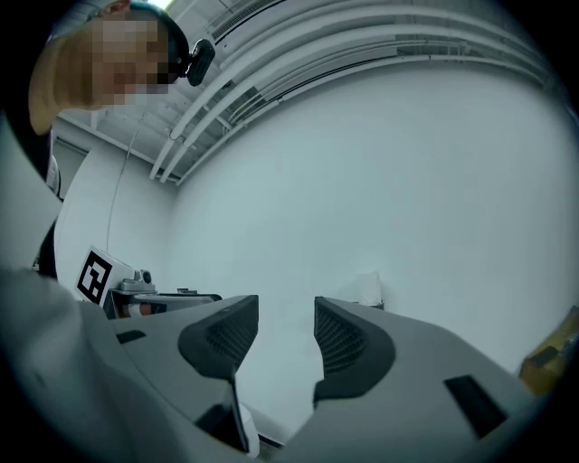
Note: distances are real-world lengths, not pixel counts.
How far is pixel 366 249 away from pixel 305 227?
0.862 feet

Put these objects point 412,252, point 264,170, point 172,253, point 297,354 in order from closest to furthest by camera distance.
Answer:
point 412,252, point 297,354, point 264,170, point 172,253

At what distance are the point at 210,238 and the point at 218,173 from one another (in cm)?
66.2

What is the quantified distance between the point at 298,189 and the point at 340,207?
0.771 feet

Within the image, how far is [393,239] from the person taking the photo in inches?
16.03

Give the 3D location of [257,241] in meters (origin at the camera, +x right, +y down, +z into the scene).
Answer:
(-0.168, 0.068, 0.699)

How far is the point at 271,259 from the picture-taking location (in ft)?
2.051

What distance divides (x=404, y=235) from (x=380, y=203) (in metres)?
0.147

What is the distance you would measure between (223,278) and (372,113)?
130.5cm

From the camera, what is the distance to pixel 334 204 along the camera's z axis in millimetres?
550

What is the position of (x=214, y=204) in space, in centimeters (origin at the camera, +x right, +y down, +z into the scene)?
(-61.4, -19.8, 103.4)

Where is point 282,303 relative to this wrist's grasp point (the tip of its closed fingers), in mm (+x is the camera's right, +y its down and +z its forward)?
(-22, 267, 435)

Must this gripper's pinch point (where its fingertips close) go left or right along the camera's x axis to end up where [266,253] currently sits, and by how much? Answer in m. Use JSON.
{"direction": "left", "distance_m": 0.105}

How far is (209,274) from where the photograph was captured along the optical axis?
84.1 cm

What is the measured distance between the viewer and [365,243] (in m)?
0.453

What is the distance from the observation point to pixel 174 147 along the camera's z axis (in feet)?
4.740

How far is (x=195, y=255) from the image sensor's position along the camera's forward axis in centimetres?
100.0

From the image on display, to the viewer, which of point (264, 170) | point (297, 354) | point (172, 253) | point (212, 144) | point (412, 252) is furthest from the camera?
point (212, 144)

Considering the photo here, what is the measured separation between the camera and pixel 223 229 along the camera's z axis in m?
0.884

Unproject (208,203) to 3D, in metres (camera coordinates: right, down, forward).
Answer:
(-0.721, -0.222, 1.103)

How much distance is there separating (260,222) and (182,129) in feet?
4.574

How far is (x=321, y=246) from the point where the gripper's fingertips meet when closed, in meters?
0.446

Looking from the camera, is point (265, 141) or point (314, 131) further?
point (265, 141)

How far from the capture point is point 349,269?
1.499ft

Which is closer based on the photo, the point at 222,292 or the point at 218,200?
the point at 222,292

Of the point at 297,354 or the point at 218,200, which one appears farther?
the point at 218,200

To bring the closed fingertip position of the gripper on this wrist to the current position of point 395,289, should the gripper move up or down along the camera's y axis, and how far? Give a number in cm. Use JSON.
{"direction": "down", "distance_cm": 14.9}
